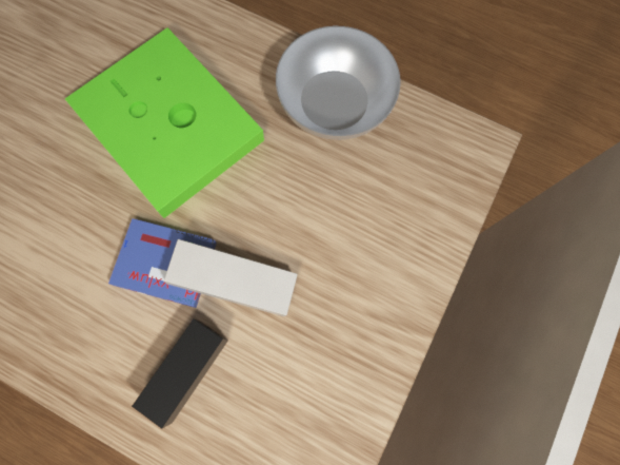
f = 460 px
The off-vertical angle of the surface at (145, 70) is 90 degrees.
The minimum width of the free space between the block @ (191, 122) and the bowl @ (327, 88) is 3.5 cm.
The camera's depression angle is 75 degrees.
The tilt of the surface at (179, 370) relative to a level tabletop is 0 degrees.
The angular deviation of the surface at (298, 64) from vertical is 40 degrees.
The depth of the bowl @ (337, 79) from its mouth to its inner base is 4.6 cm.
